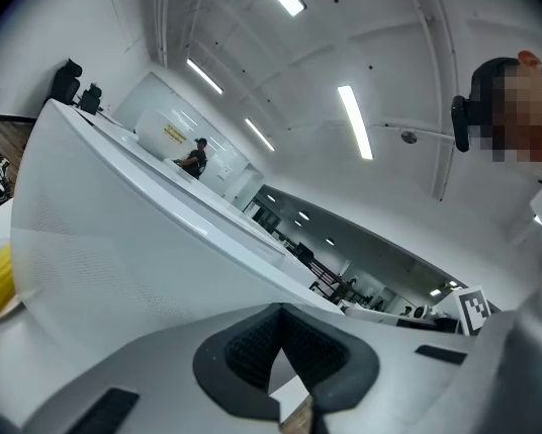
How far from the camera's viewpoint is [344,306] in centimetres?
222.6

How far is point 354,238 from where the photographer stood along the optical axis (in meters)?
4.230

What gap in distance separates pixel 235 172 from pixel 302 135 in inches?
100.95

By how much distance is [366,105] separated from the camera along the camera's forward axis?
2.127 meters

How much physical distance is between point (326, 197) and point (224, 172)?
11.145ft

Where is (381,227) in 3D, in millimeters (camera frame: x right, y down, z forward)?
(2218, 172, 2627)

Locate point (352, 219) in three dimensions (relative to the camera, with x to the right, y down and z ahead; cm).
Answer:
(180.0, 2.5, 311.6)

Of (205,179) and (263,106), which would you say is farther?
(205,179)

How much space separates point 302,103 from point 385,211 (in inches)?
125.20

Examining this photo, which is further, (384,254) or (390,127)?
(384,254)

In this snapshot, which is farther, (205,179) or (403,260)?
(205,179)

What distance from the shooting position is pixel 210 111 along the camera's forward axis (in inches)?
167.11

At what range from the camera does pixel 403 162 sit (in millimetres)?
2382

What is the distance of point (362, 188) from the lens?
3.217 meters

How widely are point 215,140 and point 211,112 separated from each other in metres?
0.902

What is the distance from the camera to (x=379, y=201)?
9.329ft

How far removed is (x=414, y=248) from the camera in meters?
2.071

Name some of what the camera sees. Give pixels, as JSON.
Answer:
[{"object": "shallow white dish", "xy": [7, 309]}]
